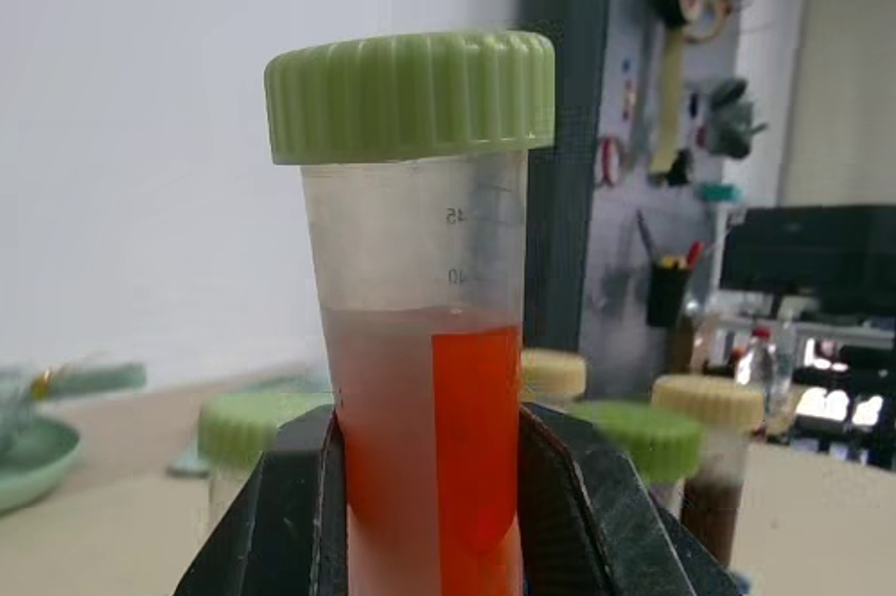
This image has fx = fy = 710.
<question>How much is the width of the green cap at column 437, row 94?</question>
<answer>roughly 1.2 centimetres</answer>
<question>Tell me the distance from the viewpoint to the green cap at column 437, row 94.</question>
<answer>About 7.1 centimetres.</answer>
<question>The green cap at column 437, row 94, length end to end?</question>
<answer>close to 3.2 centimetres</answer>
